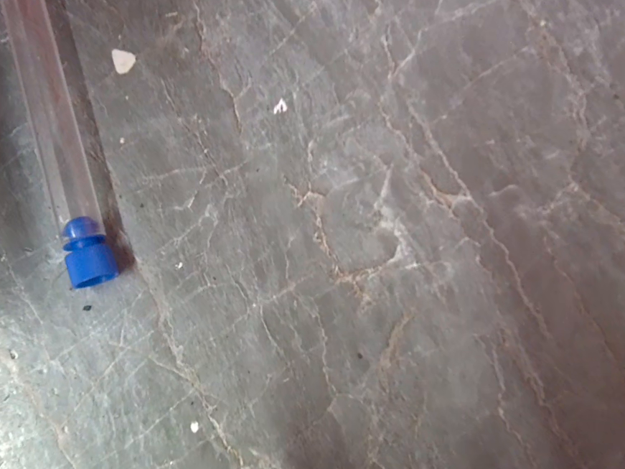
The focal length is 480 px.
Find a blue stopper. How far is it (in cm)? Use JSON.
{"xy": [92, 265], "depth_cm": 15.7}
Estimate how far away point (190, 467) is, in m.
0.170
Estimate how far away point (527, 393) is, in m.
0.182
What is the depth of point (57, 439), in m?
0.166
